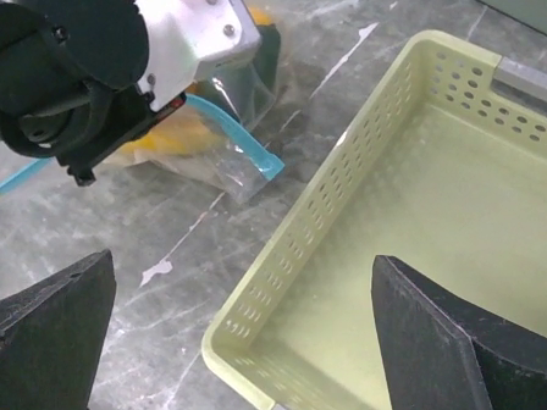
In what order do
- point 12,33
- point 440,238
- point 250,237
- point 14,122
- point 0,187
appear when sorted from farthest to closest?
point 0,187
point 250,237
point 440,238
point 14,122
point 12,33

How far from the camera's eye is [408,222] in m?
0.44

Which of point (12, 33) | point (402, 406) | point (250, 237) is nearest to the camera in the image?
point (402, 406)

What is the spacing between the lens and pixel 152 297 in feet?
1.51

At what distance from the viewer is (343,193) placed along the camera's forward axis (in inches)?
17.23

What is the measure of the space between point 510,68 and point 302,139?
18.1 cm

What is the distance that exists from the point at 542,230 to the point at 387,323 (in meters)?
0.34

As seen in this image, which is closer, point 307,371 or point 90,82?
point 90,82

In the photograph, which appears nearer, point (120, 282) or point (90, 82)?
point (90, 82)

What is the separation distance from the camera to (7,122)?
0.25 m

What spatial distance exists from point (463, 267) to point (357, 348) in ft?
0.34

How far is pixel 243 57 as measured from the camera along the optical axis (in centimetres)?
29.8

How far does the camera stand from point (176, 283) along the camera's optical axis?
1.514ft

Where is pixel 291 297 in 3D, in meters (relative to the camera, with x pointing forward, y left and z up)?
(0.436, -0.014, -0.075)

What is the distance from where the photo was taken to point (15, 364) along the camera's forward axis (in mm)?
89

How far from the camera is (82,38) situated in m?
0.20

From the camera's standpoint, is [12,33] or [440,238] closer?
[12,33]

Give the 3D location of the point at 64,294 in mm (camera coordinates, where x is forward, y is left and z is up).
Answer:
(111, 44, -19)

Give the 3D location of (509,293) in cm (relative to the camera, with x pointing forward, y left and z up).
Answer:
(40.7, -18.0, -6.7)

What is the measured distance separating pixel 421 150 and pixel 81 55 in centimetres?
32.6

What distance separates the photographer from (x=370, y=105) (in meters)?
0.39

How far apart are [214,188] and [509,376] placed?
425 millimetres

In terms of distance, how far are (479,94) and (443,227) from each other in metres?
0.11
